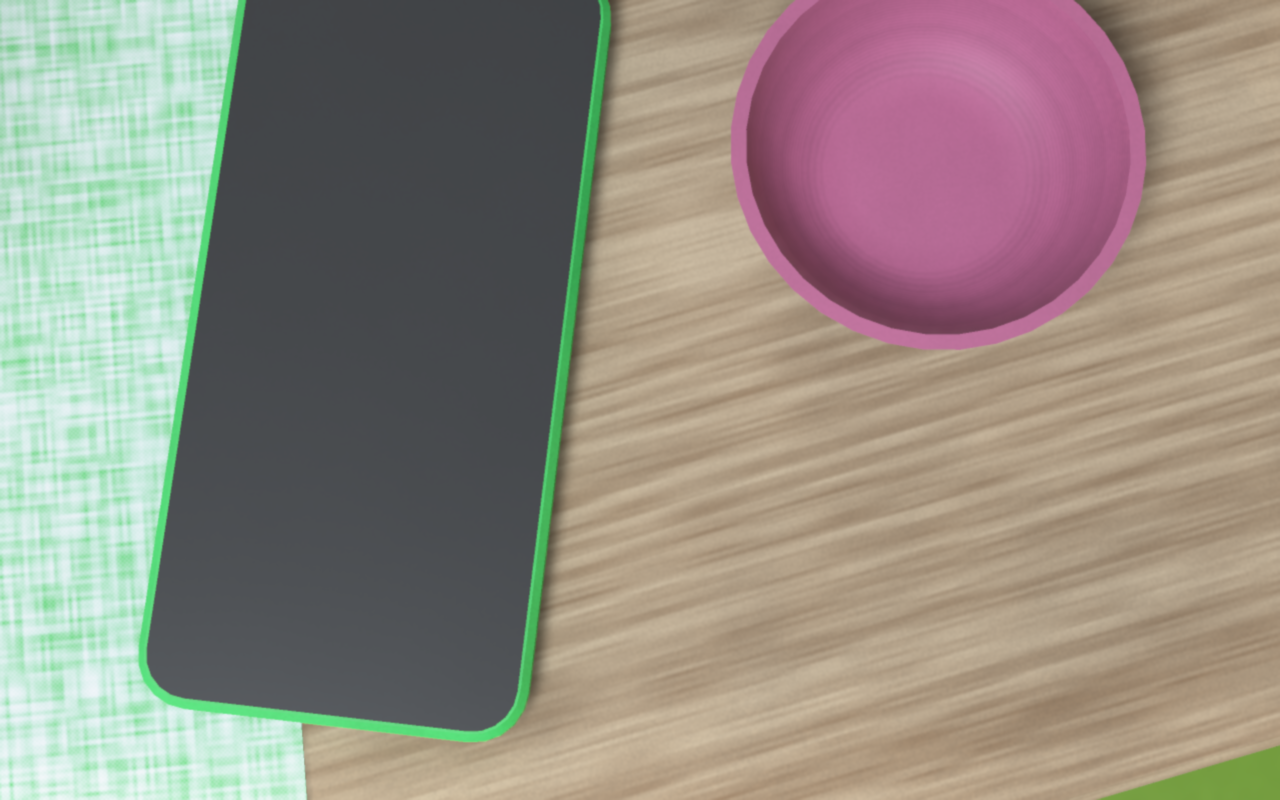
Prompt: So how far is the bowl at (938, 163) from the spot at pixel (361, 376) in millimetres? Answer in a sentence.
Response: I'd say 124 millimetres.

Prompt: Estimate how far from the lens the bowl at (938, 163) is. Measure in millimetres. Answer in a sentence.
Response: I'd estimate 418 millimetres.

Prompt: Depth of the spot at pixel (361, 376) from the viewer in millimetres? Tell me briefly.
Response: Maybe 406 millimetres.

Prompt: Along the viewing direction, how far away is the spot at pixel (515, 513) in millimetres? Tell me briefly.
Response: Roughly 401 millimetres.

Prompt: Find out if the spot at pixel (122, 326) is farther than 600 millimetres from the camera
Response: Nope

